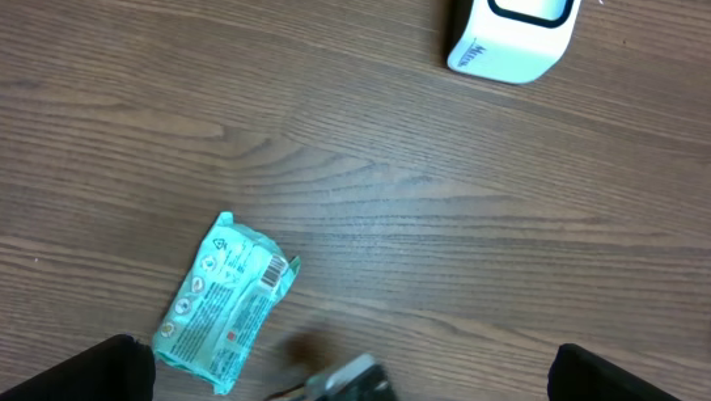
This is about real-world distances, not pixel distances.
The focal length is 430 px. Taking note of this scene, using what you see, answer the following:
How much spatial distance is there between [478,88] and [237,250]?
263 millimetres

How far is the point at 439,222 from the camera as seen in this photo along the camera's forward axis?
0.385m

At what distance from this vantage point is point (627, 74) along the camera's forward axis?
1.427 feet

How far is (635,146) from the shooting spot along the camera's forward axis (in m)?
0.430

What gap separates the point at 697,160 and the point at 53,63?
0.609m

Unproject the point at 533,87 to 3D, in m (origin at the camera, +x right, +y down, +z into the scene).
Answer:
(0.171, -0.109, 0.414)

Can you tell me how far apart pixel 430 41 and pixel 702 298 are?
377 mm

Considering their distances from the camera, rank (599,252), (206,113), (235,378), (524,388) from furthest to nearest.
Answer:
1. (599,252)
2. (524,388)
3. (206,113)
4. (235,378)

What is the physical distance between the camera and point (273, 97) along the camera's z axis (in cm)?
36.6

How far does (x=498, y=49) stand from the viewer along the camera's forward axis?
13.94 inches

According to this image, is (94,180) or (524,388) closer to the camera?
(94,180)

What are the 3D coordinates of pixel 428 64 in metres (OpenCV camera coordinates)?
(0.067, -0.124, 0.395)

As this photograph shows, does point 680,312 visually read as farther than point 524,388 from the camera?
Yes

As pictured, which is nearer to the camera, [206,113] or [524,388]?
[206,113]

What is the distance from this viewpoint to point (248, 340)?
322 millimetres

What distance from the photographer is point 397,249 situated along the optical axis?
376 millimetres

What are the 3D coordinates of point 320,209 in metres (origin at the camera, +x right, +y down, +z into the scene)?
(-0.031, 0.007, 0.366)

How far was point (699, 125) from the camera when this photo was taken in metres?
0.447

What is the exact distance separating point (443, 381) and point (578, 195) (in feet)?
0.717

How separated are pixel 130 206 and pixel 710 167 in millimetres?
562

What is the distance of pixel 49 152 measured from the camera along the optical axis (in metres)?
0.329

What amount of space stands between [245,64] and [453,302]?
0.276 m

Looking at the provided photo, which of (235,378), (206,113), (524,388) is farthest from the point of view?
(524,388)
